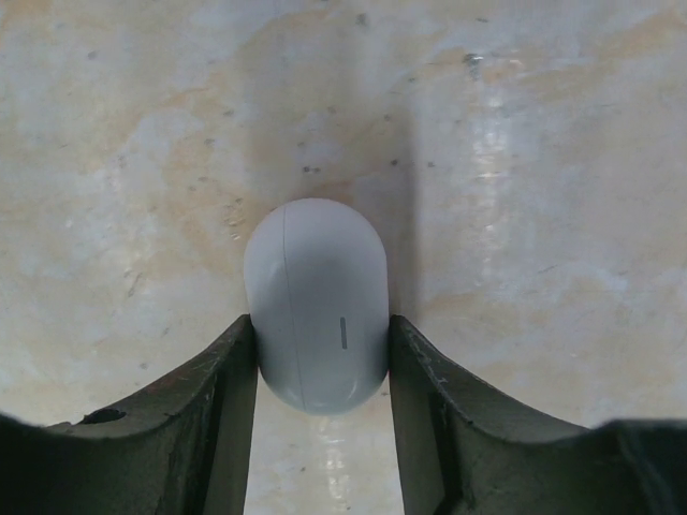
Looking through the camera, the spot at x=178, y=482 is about 0.068 m away.
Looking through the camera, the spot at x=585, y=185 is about 0.132 m away.
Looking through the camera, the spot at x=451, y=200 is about 0.135 m away.
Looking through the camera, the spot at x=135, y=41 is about 0.123 m away.
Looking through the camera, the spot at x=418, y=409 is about 0.102 m away.
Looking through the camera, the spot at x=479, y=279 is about 0.144 m away.
